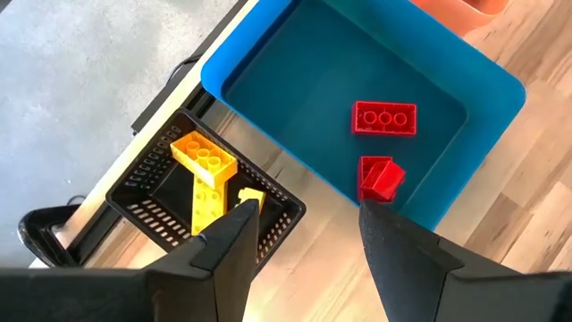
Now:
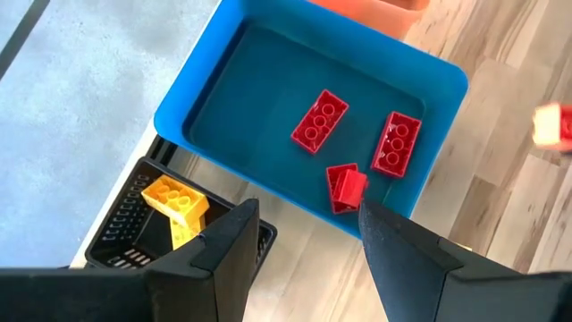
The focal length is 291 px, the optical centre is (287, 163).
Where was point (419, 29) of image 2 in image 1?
[478, 35]
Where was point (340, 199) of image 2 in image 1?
[373, 188]
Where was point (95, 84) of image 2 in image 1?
[110, 26]
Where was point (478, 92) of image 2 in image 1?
[522, 111]
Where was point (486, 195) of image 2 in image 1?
[508, 213]
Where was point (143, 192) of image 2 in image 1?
[172, 144]
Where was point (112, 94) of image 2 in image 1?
[126, 40]
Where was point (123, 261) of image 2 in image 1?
[141, 210]
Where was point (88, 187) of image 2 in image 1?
[87, 130]
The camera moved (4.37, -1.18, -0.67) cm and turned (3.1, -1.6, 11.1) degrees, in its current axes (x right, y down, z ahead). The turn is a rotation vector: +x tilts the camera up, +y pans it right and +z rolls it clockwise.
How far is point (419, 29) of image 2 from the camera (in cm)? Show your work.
Same point in image 1: (478, 35)
Lens distortion: small
With the camera's turn undone = (478, 35) rotated by (-3.1, 1.6, -11.1) degrees = (458, 17)
Parallax in x = 458 - 419 = 39 px
Pixels from centre = 458 - 287 = 171 px
Depth = (focal length * move right - pixels from centre * move ahead) / parallax = (291 * 4.37 - 171 * (-0.67)) / 39 = (1271.67 - (-114.57)) / 39 = 1386.24 / 39 = 35.5 cm
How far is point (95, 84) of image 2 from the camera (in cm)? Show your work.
Same point in image 1: (110, 26)
Lens distortion: small
With the camera's turn undone = (110, 26) rotated by (-3.1, 1.6, -11.1) degrees = (104, 81)
Parallax in x = 104 - 95 = 9 px, too small to triangulate
Depth ≈ 129.0 cm
